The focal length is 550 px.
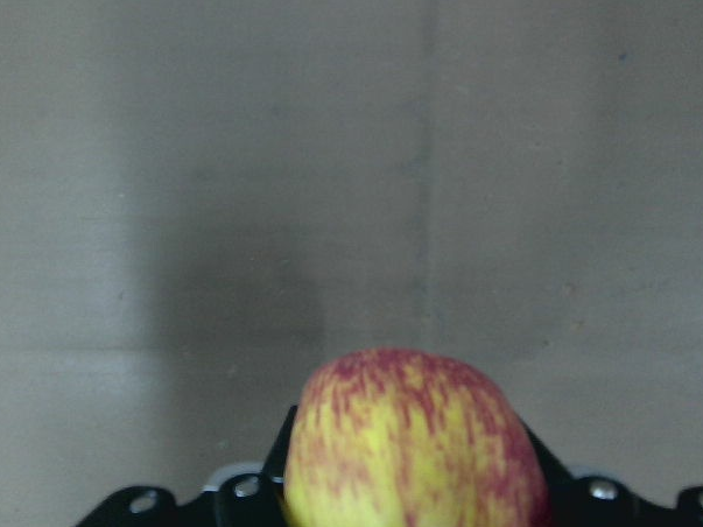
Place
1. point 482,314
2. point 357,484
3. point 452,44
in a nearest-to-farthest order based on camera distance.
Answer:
1. point 357,484
2. point 452,44
3. point 482,314

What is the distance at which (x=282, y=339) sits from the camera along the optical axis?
202 mm

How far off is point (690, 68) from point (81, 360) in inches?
9.37

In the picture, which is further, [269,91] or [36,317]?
[36,317]

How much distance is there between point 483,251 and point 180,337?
0.115m

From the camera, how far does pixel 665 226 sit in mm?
187

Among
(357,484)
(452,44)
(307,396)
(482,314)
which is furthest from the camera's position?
(482,314)

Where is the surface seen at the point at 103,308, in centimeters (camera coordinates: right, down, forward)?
(-9.2, 1.7, 20.2)

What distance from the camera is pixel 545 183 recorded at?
185mm

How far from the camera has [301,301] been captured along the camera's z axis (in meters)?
0.198

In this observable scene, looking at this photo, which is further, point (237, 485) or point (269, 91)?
point (269, 91)

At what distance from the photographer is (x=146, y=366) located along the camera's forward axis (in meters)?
0.207

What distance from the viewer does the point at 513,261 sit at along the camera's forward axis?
0.630ft

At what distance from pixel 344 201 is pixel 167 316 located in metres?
0.079

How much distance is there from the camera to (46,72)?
183mm

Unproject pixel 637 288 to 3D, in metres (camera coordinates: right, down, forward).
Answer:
(0.102, 0.009, 0.193)

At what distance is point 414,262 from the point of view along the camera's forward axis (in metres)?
0.193

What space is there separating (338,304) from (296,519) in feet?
0.334

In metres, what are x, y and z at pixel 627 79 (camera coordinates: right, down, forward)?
(0.090, -0.060, 0.177)

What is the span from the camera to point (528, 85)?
17.8cm

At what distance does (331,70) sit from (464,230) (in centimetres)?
7.0

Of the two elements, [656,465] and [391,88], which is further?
[656,465]
